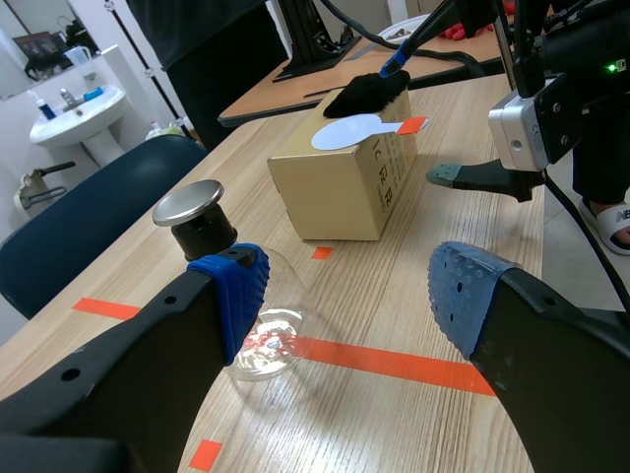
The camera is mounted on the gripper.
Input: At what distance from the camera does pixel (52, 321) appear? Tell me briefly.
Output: It's roughly 49.5cm from the lens.
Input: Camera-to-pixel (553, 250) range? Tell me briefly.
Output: Its depth is about 119.1cm.
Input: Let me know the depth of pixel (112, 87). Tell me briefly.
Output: Roughly 232.9cm.
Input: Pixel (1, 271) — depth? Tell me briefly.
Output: It's 54.7cm away.
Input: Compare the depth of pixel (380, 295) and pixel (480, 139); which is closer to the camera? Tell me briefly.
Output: That would be pixel (380, 295).
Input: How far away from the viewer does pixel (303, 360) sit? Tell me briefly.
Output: Depth: 31.8cm.
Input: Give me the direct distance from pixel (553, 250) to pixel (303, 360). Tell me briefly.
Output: I get 114.9cm.
